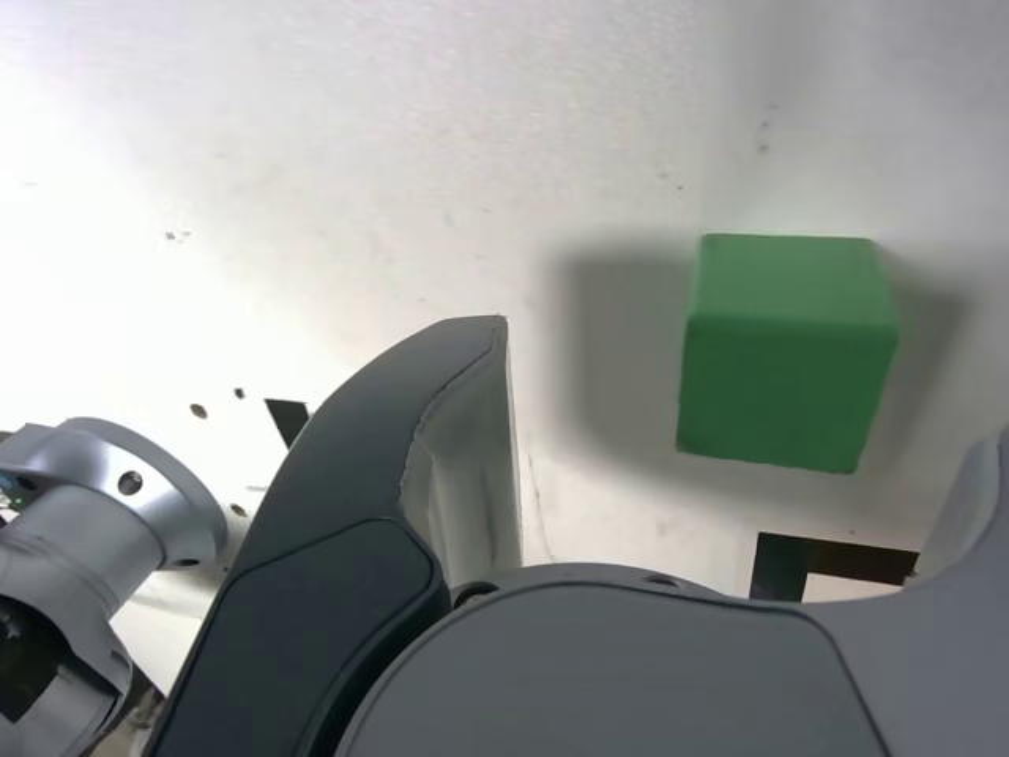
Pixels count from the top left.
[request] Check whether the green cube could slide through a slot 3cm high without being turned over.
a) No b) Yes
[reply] a
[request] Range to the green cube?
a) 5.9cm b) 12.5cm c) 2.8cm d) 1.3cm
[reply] b
